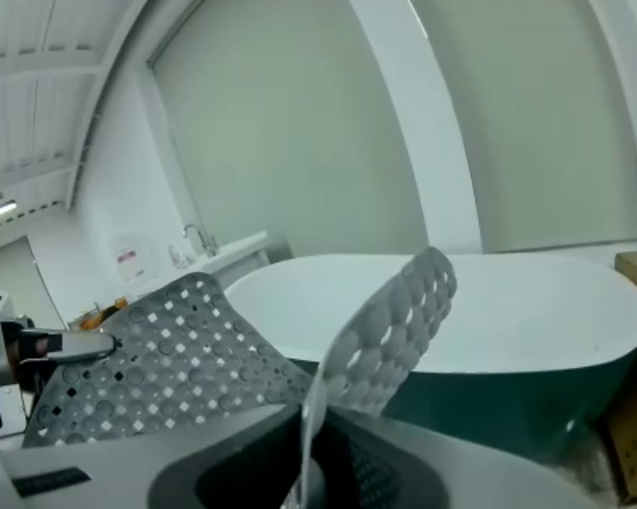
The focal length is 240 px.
How far is the tub near x=503, y=314 to the point at x=143, y=263? No need to be exact. Tell me briefly.
9 ft
Determine whether the tub near x=503, y=314 or the point at x=122, y=274 is closer to the camera. Tell me briefly.
The tub near x=503, y=314, it seems.
Which object, the point at x=88, y=277 or the point at x=167, y=154, has more distance to the camera? Answer in a sentence.
The point at x=88, y=277 is more distant.
From the viewpoint of this shot, is the point at x=285, y=311 under 1 ft away?
No
So which is further, the point at x=143, y=263 or the point at x=282, y=180? Answer in a sentence.
The point at x=143, y=263 is further.
